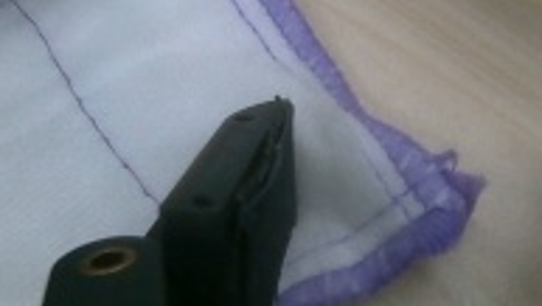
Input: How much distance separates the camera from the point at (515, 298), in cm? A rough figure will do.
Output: ~11 centimetres.
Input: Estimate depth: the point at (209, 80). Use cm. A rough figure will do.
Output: ~10 centimetres.
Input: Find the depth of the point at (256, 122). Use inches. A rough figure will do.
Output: ~3 inches.
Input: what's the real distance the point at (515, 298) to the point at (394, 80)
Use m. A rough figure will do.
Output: ~0.05 metres.
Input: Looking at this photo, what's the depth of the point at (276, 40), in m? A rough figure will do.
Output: ~0.12 metres.
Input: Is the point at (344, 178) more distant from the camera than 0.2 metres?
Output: No.
